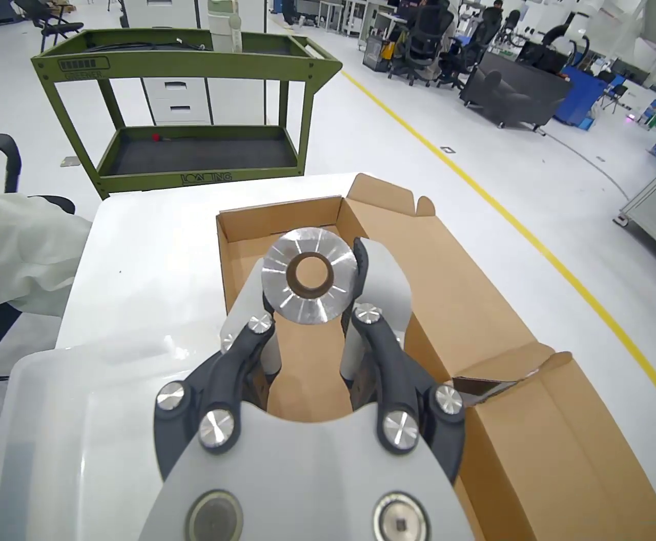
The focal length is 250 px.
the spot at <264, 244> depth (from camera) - 0.432 metres
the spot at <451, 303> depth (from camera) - 0.357 metres
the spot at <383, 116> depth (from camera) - 2.455 metres
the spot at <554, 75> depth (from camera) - 2.510 metres
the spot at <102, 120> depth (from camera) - 1.812 metres
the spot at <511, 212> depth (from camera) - 1.682 metres
